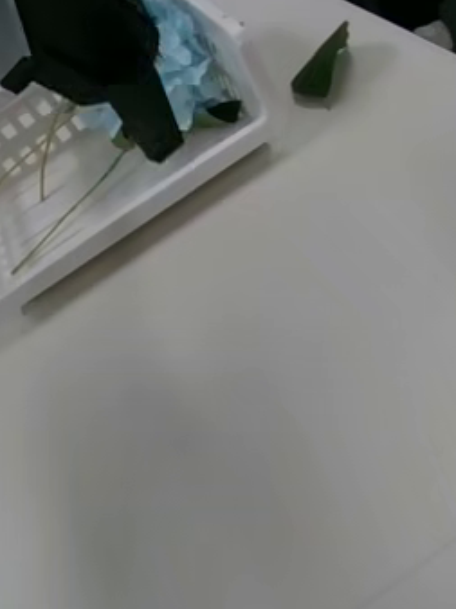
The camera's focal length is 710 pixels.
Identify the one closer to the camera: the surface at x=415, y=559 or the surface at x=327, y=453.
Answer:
The surface at x=415, y=559
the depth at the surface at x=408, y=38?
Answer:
74.2 cm
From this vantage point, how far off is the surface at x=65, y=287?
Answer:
72.6 cm
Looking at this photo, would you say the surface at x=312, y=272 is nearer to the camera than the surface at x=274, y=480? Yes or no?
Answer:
No
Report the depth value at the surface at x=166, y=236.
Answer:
70.5 cm
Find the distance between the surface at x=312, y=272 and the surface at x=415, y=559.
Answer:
25.6 cm
